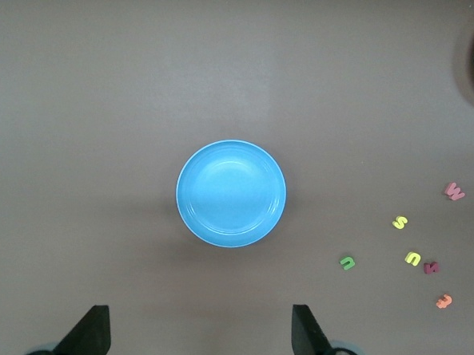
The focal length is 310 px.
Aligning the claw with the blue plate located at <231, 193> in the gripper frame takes 0.028 m to the right and 0.029 m up.
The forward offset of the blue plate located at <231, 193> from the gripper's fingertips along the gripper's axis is 0.416 m.
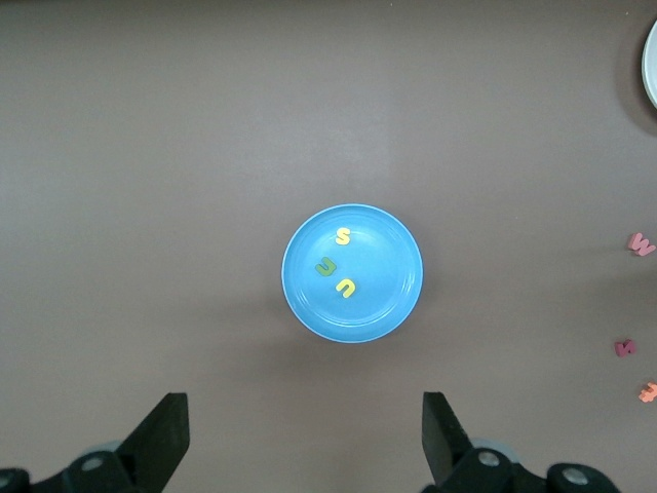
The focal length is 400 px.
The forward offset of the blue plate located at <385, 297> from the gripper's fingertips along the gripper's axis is 0.411 m.
